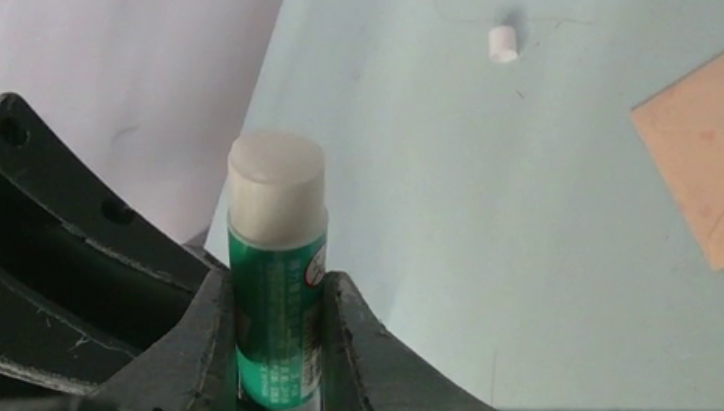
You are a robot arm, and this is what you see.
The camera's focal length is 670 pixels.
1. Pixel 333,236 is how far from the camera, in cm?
around 62.7 centimeters
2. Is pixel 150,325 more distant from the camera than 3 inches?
yep
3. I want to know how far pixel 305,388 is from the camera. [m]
around 0.140 meters
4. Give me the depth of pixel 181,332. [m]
around 0.104 meters
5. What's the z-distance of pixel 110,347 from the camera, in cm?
around 14.4 centimeters
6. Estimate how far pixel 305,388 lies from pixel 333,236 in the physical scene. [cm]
around 48.7 centimeters
